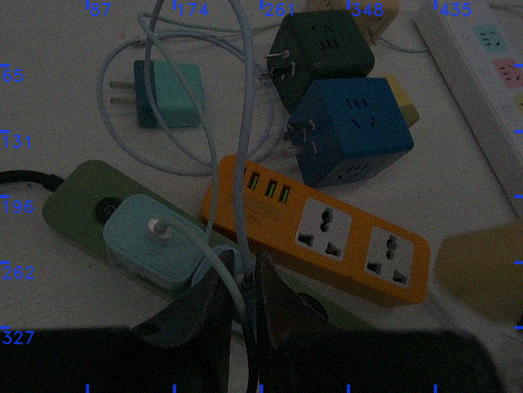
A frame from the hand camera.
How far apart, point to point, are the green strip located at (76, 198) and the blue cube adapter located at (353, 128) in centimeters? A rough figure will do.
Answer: 17 cm
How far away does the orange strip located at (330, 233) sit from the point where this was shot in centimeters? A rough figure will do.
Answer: 22 cm
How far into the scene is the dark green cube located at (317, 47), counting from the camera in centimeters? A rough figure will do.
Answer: 24 cm
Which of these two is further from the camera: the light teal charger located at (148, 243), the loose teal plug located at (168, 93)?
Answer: The loose teal plug
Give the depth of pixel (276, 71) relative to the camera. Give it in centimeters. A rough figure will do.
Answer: 25 cm
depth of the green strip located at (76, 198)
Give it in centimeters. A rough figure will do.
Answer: 19 cm
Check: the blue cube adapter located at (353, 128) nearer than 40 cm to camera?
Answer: Yes
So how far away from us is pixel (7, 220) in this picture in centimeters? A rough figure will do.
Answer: 20 cm
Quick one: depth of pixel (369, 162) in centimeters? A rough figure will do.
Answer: 23 cm
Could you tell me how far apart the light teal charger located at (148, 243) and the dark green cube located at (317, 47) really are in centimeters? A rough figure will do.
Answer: 18 cm
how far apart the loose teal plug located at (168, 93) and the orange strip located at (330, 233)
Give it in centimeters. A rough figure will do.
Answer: 14 cm
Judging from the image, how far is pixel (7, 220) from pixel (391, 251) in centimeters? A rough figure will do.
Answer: 24 cm
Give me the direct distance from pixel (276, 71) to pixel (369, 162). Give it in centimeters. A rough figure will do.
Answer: 10 cm
